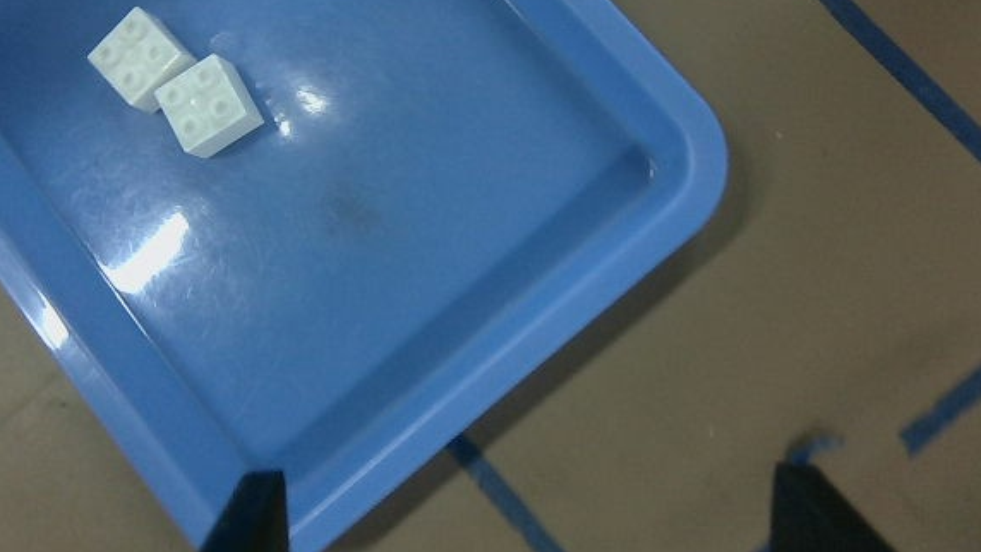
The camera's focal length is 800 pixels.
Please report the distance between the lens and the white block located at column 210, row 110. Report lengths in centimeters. 34.0
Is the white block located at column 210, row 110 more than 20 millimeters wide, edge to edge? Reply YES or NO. YES
